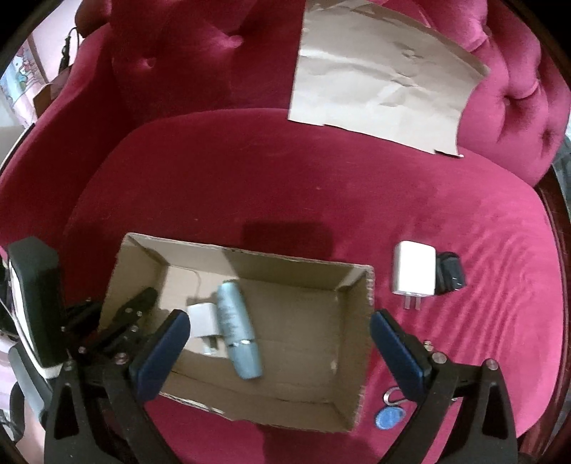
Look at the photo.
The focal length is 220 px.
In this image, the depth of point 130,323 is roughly 14.4 centimeters.
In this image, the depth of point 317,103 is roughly 28.3 centimeters.
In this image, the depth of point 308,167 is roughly 26.0 centimeters.
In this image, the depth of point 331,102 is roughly 27.9 centimeters.
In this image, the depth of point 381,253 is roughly 21.4 centimeters.
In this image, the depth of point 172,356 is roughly 8.1 centimeters.
